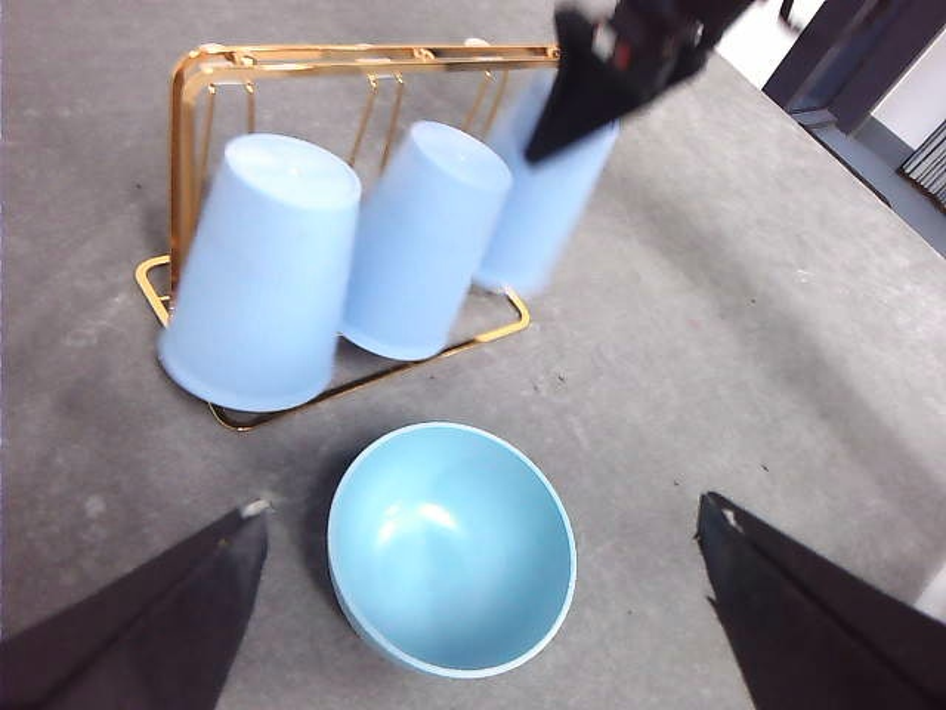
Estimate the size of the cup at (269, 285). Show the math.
Physical span: about 12.9 cm
Edge pixels: (228, 407), (316, 146)
Span in the image = sqrt((316 - 228)^2 + (407 - 146)^2) = 275 px
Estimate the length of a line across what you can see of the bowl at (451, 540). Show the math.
Physical span: about 11.9 cm
Edge pixels: (328, 549), (574, 549)
Span in the image = 574 - 328 = 246 px
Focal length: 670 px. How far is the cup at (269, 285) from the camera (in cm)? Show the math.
Distance = focal length * physical span / span in the image = 670 * 12.9 / 275 = 31.4 cm
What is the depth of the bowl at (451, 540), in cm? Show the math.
Distance = focal length * physical span / span in the image = 670 * 11.9 / 246 = 32.4 cm
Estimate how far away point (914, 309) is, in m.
0.724
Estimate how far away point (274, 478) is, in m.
0.356
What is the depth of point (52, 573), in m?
0.294
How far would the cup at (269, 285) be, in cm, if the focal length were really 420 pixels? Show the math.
Distance = focal length * physical span / span in the image = 420 * 12.9 / 275 = 19.7 cm
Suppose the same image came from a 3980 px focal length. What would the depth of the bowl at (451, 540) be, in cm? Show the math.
Distance = focal length * physical span / span in the image = 3980 * 11.9 / 246 = 192.5 cm
